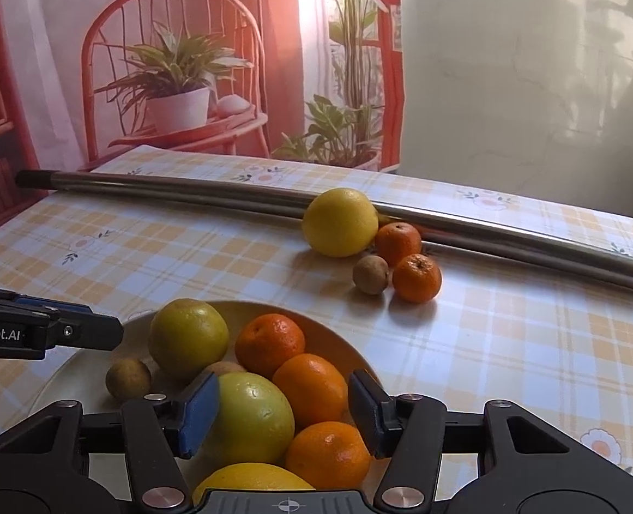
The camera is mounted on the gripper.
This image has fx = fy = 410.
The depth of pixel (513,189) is one thousand three hundred thirty-seven millimetres.
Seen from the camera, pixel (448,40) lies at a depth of one thousand one hundred sixty millimetres.
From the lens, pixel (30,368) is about two hundred thirty-eight millimetres away.
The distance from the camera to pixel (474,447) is eighty-four millimetres.
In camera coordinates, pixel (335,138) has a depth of one thousand ninety-seven millimetres.
